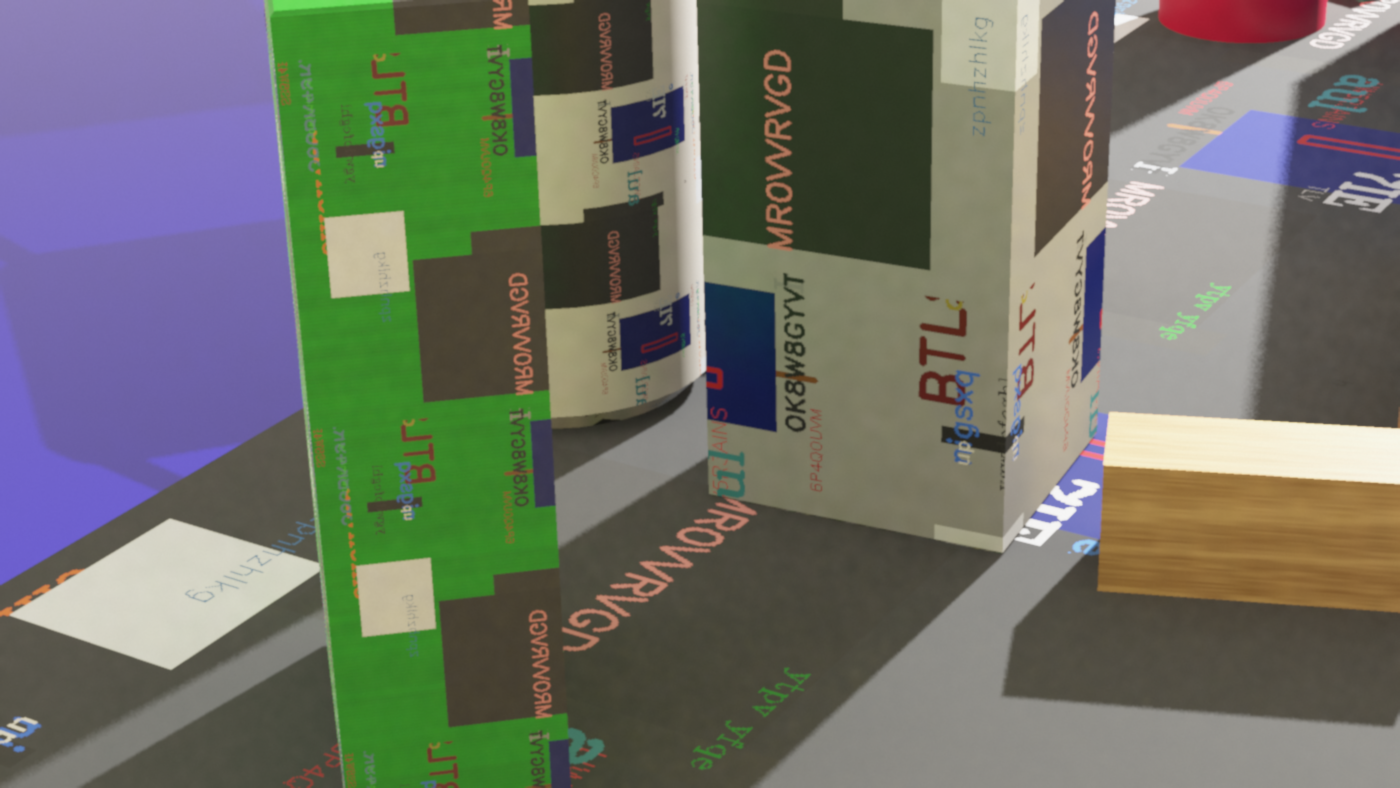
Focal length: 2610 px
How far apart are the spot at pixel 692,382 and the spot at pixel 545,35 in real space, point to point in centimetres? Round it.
11
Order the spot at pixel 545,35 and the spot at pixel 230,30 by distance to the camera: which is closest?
spot at pixel 545,35
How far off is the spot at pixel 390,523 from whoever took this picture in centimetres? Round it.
45
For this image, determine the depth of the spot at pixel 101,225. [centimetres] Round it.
326
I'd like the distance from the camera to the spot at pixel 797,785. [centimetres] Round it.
51
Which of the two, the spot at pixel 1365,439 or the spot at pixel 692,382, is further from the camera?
spot at pixel 692,382
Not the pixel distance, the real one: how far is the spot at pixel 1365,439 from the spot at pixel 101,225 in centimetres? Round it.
284
